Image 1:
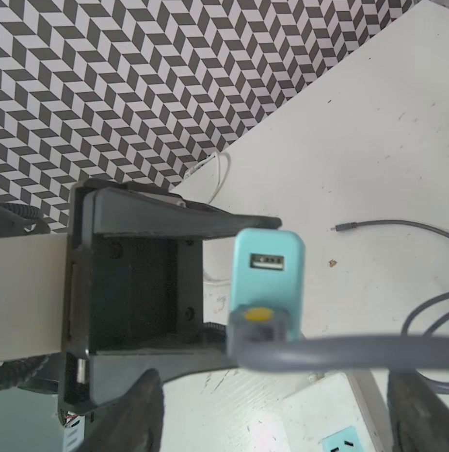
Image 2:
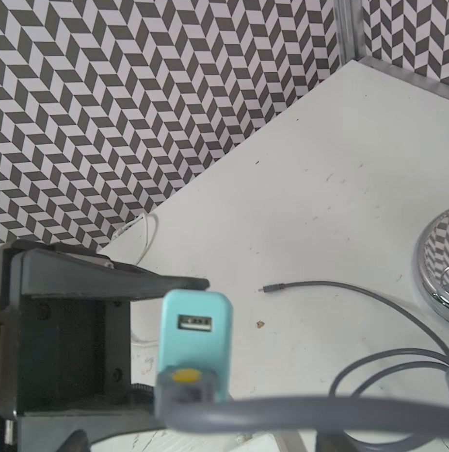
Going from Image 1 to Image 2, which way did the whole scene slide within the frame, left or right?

left

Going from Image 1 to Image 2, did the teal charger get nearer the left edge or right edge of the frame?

left edge

